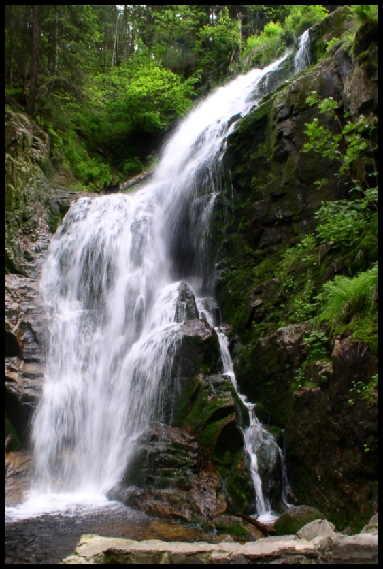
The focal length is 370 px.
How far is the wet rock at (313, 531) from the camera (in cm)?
361.7
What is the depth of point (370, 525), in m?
3.537
